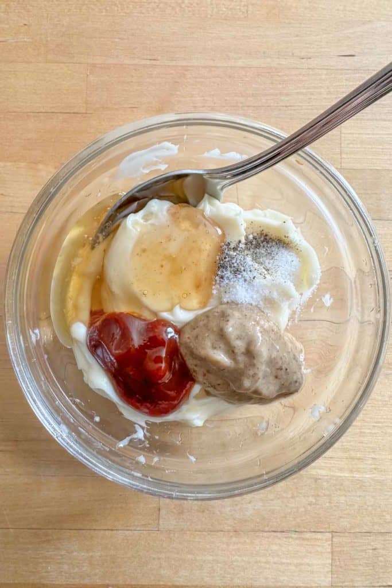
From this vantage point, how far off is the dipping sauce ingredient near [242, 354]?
291 mm
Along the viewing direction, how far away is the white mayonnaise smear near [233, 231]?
312 mm
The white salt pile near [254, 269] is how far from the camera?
309 mm
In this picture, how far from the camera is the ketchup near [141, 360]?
295 mm
